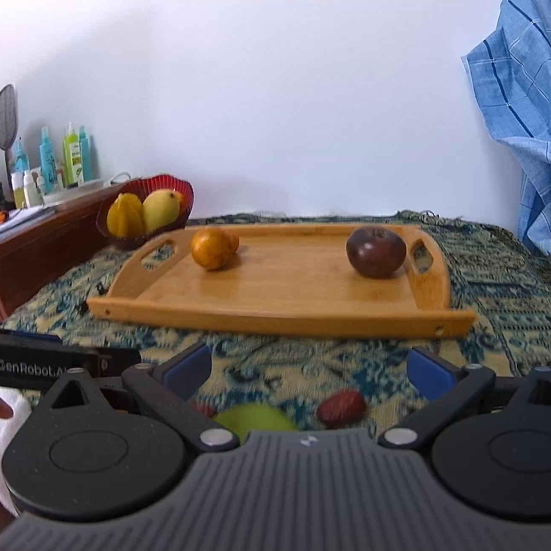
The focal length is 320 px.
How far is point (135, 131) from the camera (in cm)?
72.3
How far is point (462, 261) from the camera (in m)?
0.391
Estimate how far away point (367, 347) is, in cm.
24.6
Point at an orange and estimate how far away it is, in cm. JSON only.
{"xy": [213, 249], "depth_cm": 34.9}
